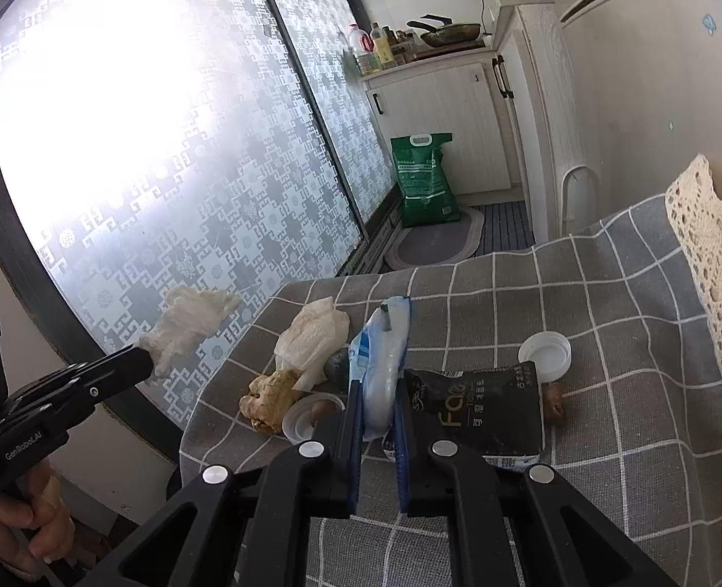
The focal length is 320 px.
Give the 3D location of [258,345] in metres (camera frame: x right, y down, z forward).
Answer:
(-0.081, 0.041, 0.239)

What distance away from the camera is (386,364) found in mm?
113

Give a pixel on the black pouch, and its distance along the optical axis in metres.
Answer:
(486,412), 0.120 metres

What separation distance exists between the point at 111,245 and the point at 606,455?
2.002 ft

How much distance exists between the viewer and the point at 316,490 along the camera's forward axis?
0.067 meters

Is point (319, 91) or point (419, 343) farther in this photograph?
point (319, 91)

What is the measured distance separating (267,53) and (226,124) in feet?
1.078

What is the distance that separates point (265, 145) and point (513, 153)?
1.031 metres

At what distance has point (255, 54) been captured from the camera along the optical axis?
655mm

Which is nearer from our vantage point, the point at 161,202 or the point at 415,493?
the point at 415,493

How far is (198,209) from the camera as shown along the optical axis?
0.552 meters

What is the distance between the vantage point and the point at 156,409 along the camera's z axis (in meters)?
0.433

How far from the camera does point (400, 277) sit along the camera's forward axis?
25.1 cm

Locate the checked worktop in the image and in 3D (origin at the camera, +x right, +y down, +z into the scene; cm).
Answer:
(635, 318), at (15.7, 1.3, 12.9)

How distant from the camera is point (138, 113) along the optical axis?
15.91 inches

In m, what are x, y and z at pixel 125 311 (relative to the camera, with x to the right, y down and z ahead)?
(-0.386, 0.024, 0.410)

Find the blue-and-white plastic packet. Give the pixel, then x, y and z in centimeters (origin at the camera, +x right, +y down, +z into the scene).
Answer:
(383,355), at (0.8, 2.3, 11.5)

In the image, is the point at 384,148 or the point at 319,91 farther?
the point at 384,148

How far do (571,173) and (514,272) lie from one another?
37.0 cm

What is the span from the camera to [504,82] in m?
0.665
